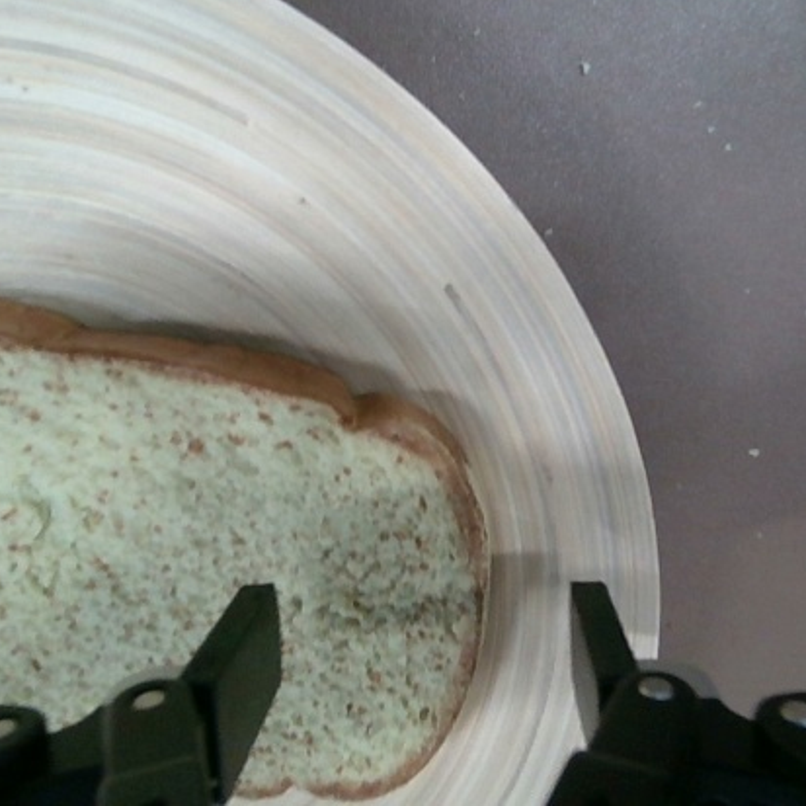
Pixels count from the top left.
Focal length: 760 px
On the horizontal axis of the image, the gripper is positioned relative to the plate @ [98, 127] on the right.
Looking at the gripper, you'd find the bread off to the left in this shot.
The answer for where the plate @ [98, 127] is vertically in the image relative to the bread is up.
